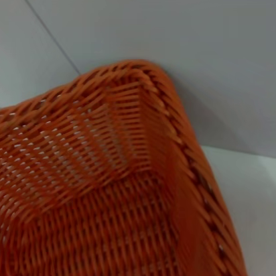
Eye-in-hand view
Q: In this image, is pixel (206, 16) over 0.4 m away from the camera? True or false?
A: False
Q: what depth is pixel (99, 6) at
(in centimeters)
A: Close to 25.4 cm.
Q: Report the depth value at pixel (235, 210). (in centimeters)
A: Somewhere near 33.6 cm.
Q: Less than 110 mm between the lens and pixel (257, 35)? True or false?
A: False
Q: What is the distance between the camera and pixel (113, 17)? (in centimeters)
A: 25.9 cm, roughly.
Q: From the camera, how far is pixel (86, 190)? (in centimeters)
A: Its depth is about 40.0 cm.
